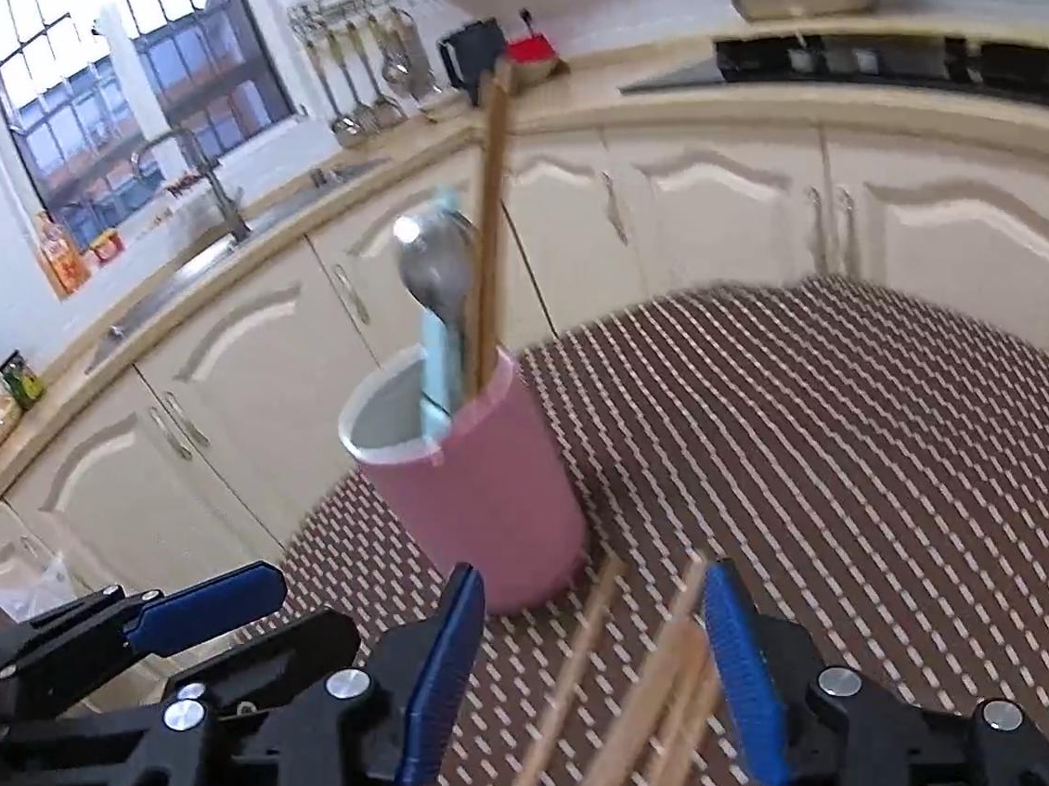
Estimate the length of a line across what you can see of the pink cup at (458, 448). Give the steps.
Actual span ≈ 13.8 cm
Edge pixels: (398, 354), (553, 595)
Span in the image = √((553 - 398)² + (595 - 354)²) = 287 px
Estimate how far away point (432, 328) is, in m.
0.247
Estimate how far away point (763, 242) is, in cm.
76.9
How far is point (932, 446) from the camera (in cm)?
26.2
